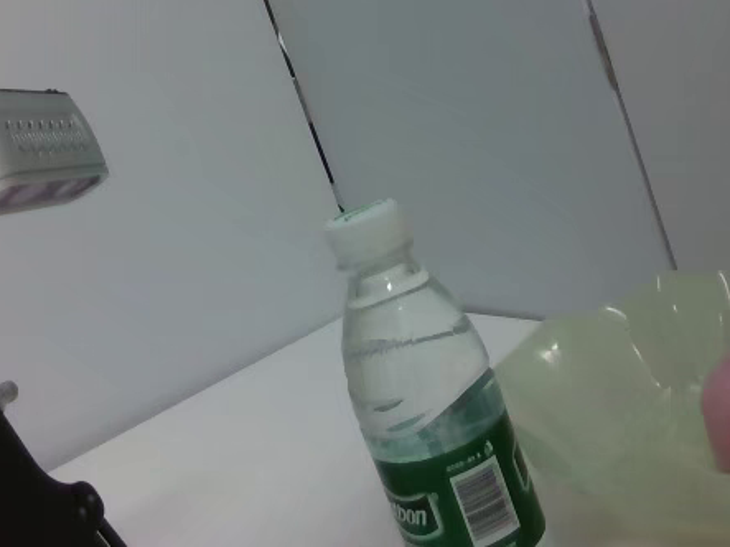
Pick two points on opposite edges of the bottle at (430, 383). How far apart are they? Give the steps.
True size ≈ 5.8 cm
Edge pixels: (355, 410), (489, 363)
Size in pixels = √((489 - 355)² + (410 - 363)²) = 142 px
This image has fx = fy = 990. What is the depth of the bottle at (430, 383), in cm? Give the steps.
Distance from the camera = focal length × true size / size in pixels = 990 × 5.8 / 142 = 40.4 cm
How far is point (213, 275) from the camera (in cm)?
89.7
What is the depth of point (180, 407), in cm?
84.7
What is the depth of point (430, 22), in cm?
73.0
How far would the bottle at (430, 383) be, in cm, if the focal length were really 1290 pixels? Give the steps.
Distance from the camera = focal length × true size / size in pixels = 1290 × 5.8 / 142 = 52.7 cm
